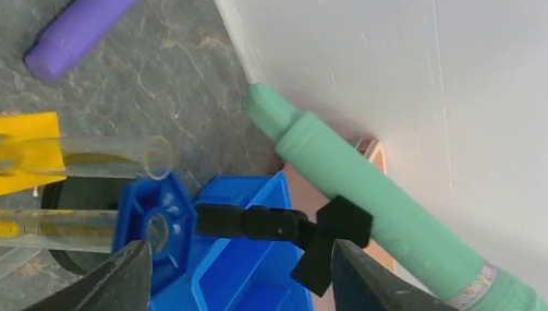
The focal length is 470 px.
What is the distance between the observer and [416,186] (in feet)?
2.42

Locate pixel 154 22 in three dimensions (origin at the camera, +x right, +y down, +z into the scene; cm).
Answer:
(-11.9, -13.1, 47.0)

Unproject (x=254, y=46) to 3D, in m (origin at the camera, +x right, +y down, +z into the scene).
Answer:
(-0.027, -0.145, 0.643)

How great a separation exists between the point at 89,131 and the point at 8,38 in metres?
0.10

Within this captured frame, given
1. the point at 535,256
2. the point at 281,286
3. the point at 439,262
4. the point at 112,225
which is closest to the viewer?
the point at 112,225

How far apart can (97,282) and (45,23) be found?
1.039 ft

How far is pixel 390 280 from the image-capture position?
0.11 meters

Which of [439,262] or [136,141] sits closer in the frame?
[136,141]

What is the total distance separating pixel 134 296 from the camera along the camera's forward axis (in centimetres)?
12.1

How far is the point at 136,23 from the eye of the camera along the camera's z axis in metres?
0.45

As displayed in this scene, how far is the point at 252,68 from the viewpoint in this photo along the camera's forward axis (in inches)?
26.06

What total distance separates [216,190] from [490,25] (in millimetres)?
348

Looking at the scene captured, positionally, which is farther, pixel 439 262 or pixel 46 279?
pixel 46 279

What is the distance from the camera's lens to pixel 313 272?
30.1cm

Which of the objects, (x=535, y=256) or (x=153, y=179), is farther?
(x=535, y=256)

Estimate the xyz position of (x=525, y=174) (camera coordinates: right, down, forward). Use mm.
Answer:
(340, 26, 656)

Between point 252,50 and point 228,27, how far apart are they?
0.05m

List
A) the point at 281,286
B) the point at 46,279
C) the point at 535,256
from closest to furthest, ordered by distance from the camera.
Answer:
the point at 46,279, the point at 281,286, the point at 535,256

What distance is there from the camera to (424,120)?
0.65 metres

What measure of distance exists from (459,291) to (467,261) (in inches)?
0.69

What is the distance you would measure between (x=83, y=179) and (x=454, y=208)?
58.1 centimetres

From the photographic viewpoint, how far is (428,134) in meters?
0.66

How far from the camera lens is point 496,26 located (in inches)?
20.79
